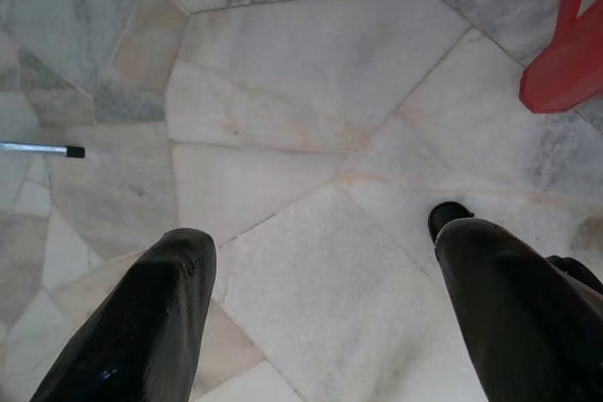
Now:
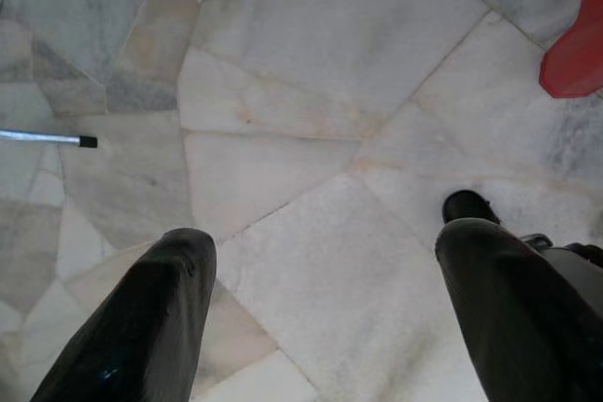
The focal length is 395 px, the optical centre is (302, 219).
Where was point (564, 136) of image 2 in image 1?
[544, 150]
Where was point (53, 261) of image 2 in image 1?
[40, 271]
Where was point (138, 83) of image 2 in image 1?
[126, 94]
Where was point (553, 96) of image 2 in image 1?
[533, 112]
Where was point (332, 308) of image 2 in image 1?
[318, 318]
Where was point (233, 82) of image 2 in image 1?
[221, 94]
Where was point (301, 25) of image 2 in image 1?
[288, 39]
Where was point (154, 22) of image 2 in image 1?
[142, 34]
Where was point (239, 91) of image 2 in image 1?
[227, 103]
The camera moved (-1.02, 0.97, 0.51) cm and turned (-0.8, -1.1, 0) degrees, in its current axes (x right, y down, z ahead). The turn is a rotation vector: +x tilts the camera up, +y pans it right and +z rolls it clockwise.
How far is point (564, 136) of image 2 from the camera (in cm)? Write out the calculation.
Same point in image 1: (544, 150)
Lens distortion: small
Corrected for the turn = (544, 150) rotated by (0.8, 1.1, 0) degrees = (555, 143)
Shift in x = 555 - 564 = -9 px, too small to triangulate
Depth ~ 56.4 cm
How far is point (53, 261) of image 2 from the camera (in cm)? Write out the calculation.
Same point in image 1: (40, 271)
Lens distortion: small
Corrected for the turn = (40, 271) rotated by (0.8, 1.1, 0) degrees = (51, 265)
Shift in y = 265 - 261 = 4 px, too small to triangulate
Depth ~ 86.6 cm
